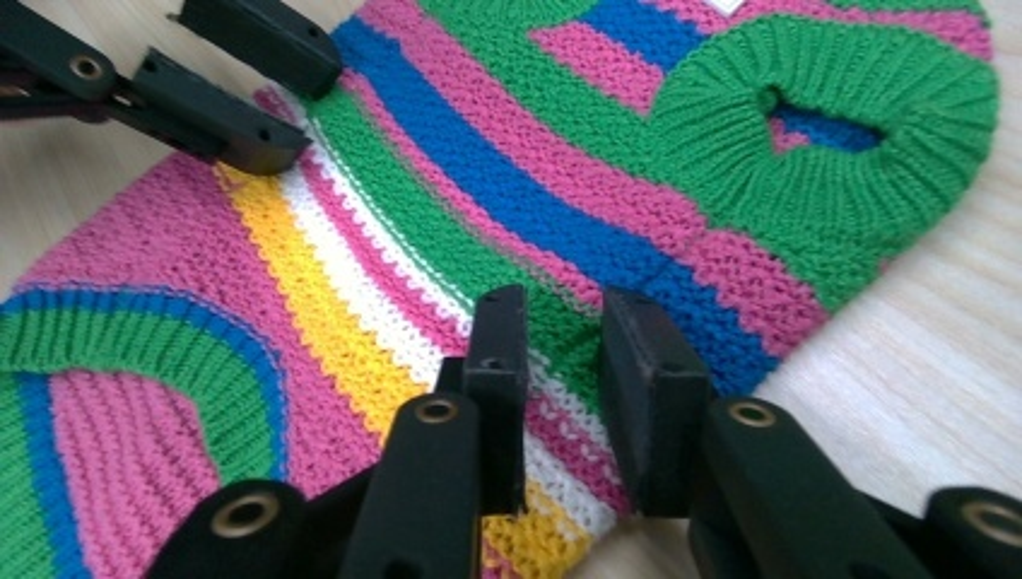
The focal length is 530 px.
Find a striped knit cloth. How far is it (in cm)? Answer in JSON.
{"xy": [668, 150], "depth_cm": 11.9}
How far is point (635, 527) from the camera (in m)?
0.090
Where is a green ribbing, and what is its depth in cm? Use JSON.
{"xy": [835, 208], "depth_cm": 10.3}
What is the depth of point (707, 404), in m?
0.067
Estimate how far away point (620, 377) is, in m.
0.078
